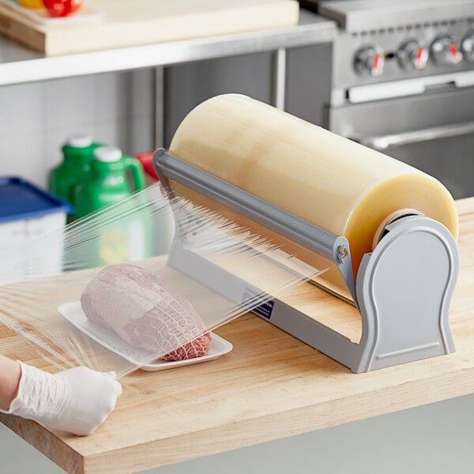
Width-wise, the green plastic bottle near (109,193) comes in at 0.17 m.
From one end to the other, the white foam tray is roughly 0.23 m.
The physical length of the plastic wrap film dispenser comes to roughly 0.46 m.
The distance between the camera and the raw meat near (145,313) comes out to 2.25 m.
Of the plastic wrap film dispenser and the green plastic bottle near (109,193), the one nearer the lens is the plastic wrap film dispenser.
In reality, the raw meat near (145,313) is 0.09 m wide.
